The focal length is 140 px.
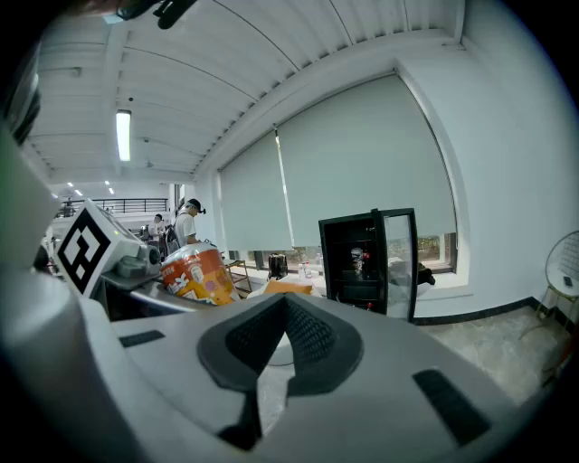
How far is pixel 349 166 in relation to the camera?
127.8 cm

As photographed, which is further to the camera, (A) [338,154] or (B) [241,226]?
(B) [241,226]

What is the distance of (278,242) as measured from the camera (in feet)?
6.128

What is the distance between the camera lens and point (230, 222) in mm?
2520

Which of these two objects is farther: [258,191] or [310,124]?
[258,191]

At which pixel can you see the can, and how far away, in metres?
(197, 274), 0.103 metres

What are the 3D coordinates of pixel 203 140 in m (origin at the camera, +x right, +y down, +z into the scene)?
(-1.640, -1.691, 2.071)

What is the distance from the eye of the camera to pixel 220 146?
7.121 ft

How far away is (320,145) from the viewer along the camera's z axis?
56.28 inches

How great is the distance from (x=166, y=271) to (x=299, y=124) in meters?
2.070

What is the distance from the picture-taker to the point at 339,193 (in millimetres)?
1361

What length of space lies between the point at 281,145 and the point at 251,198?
0.943 m

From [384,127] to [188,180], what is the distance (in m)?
4.156

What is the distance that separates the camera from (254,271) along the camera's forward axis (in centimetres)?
212.5

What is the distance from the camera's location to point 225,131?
202.8cm

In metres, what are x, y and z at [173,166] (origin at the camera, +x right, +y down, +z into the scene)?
(-2.769, -1.496, 2.504)

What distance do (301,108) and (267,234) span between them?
1862mm

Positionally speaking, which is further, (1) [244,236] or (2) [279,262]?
(1) [244,236]
